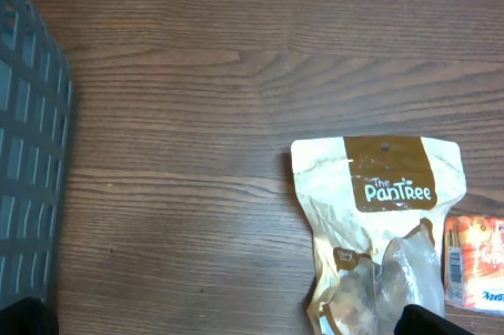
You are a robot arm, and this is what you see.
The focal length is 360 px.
<question>Which direction, left or right, do you sweep the Pantree pouch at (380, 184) to get it farther from the gripper, as the camera sees it?
a: left b: right</question>
<answer>b: right</answer>
<question>From the camera's view, does putting your hand on the right side of the Pantree pouch and pushing move the Pantree pouch toward the orange packet at (483, 254)?
a: yes b: no</question>
<answer>b: no</answer>
<question>Suppose the lens faces south horizontally: is the orange packet at (483, 254) more to the west or east of the image centre?
a: east b: west</question>
<answer>b: west</answer>
